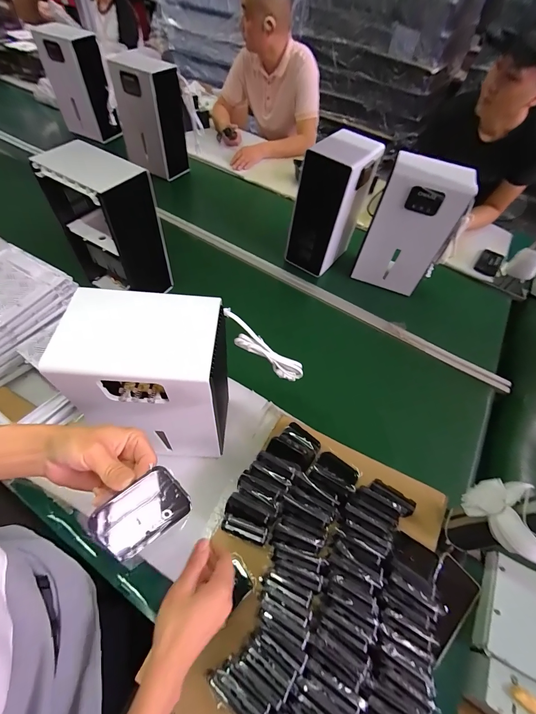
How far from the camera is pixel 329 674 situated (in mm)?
436

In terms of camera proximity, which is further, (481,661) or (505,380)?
(505,380)

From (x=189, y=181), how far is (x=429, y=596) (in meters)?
1.596

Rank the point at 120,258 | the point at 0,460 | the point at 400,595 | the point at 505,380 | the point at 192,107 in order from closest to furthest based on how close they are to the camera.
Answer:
the point at 0,460, the point at 400,595, the point at 120,258, the point at 505,380, the point at 192,107

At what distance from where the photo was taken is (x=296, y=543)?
0.532 metres

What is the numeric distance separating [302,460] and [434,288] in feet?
3.000

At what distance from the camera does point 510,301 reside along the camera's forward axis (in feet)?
3.551

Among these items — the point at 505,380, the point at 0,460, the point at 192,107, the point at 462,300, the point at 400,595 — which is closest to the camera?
the point at 0,460

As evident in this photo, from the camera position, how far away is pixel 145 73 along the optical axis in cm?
104.8

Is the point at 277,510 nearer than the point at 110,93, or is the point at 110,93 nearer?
the point at 277,510

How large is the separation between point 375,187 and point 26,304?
4.485ft

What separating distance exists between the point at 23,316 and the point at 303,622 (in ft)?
2.633

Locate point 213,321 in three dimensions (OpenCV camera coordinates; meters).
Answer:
(-0.075, -0.048, 0.420)

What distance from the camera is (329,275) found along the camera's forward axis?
107.3 cm

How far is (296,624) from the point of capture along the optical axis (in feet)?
1.551

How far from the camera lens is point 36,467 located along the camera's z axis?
0.330 metres

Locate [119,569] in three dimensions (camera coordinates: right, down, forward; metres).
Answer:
(-0.265, 0.380, 0.548)

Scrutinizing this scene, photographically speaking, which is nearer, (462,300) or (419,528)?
(419,528)

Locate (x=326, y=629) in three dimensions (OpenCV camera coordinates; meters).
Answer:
(0.089, 0.417, 0.468)

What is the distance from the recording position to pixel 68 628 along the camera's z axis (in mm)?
349

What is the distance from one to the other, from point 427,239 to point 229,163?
1.010 meters

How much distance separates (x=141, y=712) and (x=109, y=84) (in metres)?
1.879

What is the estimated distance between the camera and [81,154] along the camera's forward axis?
68.5cm
